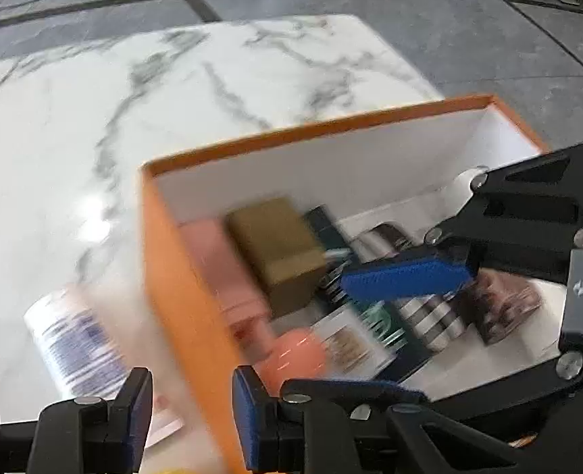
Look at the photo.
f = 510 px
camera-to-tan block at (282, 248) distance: 32cm.
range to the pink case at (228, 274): 30cm.
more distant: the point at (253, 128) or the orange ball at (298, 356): The point at (253, 128).
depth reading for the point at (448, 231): 17cm.
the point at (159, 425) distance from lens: 29cm.
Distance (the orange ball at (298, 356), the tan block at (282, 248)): 10cm.
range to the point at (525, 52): 179cm.
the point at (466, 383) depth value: 35cm.
